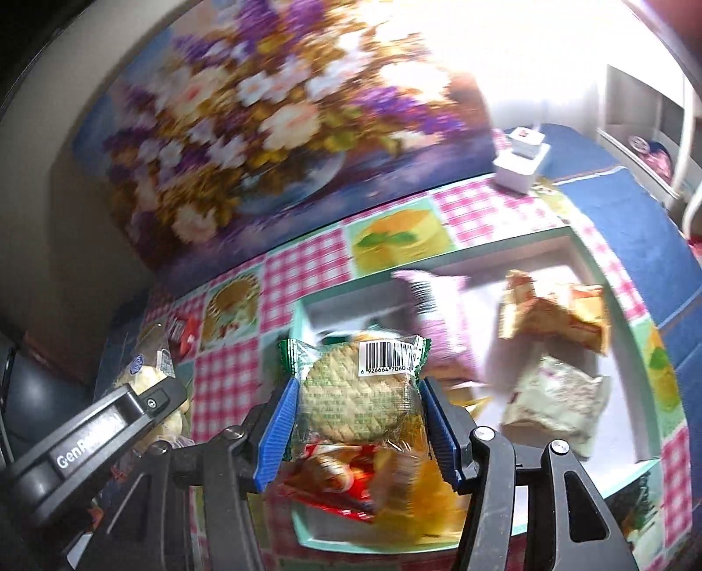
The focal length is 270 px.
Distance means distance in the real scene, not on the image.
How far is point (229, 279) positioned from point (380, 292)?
10.13 inches

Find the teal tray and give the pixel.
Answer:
(619,318)

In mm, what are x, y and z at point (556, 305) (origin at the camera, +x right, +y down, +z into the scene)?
(146, -3, 156)

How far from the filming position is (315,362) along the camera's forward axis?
11.7cm

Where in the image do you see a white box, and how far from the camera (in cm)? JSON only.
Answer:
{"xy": [522, 162], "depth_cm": 24.9}

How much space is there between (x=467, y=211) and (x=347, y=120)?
0.18m

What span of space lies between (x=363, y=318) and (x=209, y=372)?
21.6 centimetres

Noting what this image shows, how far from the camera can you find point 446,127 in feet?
0.86

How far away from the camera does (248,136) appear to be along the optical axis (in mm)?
263

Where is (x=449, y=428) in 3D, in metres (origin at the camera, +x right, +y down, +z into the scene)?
(0.030, 0.038, 0.077)

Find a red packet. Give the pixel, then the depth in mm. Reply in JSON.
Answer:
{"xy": [342, 478], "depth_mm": 156}

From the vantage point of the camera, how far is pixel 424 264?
0.776ft

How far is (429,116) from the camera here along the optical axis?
0.834ft

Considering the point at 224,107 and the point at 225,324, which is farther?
the point at 225,324

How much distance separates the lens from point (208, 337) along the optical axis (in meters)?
0.34

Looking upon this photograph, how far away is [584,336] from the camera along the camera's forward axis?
149 mm

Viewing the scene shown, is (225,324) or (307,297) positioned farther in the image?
(225,324)

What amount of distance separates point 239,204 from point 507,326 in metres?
0.35

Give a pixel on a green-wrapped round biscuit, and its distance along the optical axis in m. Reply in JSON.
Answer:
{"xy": [356, 395], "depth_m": 0.108}

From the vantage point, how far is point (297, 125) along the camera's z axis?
0.856 feet

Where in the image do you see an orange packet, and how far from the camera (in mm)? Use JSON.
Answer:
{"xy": [556, 316], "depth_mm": 157}

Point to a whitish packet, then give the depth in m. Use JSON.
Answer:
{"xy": [556, 403], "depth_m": 0.143}

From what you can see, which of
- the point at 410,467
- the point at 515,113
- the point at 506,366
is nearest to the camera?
the point at 410,467
